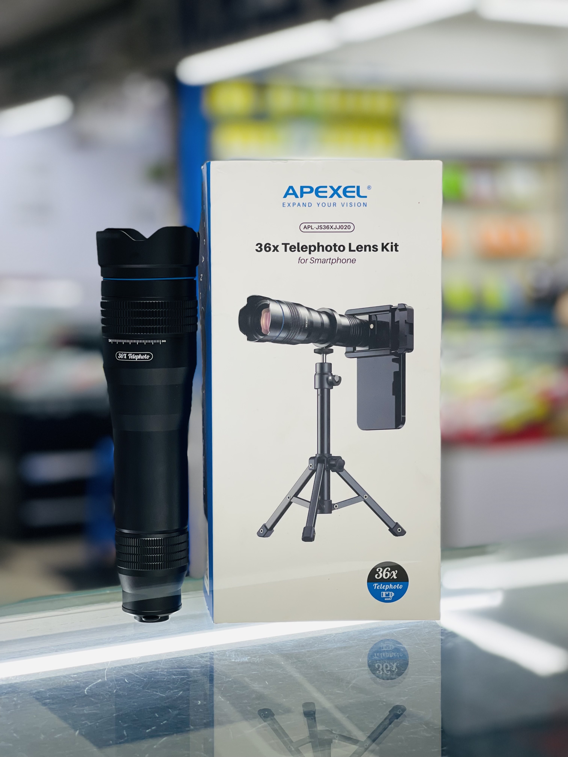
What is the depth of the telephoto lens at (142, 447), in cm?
62.3
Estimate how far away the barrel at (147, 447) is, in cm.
62.3
